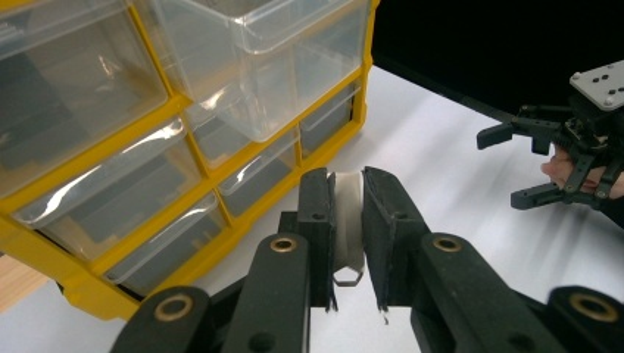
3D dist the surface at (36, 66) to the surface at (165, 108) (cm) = 7.4
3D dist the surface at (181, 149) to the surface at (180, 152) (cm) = 0.3
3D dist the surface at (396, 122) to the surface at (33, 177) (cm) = 45.5
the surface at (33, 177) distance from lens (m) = 0.183
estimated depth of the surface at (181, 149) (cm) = 26.1
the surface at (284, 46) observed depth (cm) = 16.5
